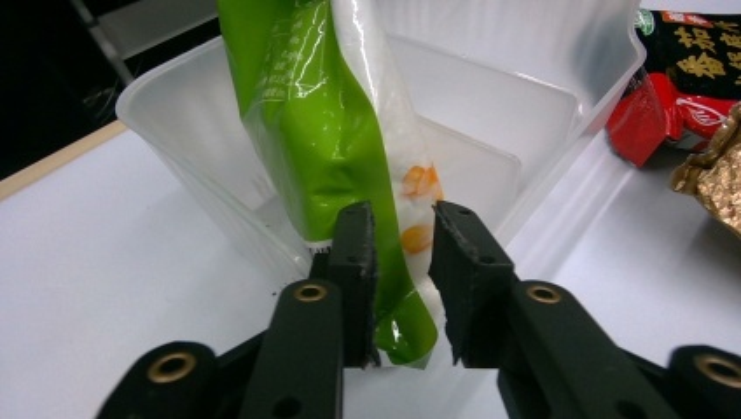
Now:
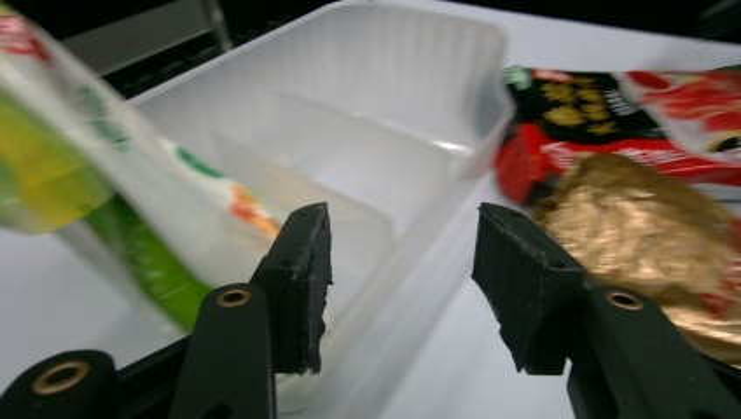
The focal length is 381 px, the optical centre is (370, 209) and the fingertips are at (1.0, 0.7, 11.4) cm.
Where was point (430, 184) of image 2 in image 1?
[555, 129]
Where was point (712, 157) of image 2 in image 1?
out of view
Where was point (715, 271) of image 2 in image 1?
out of view
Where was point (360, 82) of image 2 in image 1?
[456, 29]
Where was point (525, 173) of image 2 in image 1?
[654, 129]
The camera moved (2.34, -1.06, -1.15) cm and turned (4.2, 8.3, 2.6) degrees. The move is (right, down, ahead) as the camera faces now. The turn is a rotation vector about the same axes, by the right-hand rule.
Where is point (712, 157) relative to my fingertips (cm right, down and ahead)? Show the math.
Same point in image 1: out of view, so can't triangulate
Depth: about 23.6 cm
Right of the camera: about 21.4 cm
Down from the camera: about -3.3 cm
From the fingertips = (right, down, depth) - fingertips = (21.4, -3.3, 23.6) - (1.0, 0.7, 11.4) = (20.4, -4.0, 12.2) cm
Between the fingers? no
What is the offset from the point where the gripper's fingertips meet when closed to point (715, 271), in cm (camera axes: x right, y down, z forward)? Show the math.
Same point in image 1: out of view, so can't triangulate
Depth: about 17.4 cm
Right of the camera: about 15.9 cm
Down from the camera: about 2.9 cm
From the fingertips = (right, down, depth) - fingertips = (15.9, 2.9, 17.4) - (1.0, 0.7, 11.4) = (14.9, 2.2, 6.0) cm
Between the fingers? no
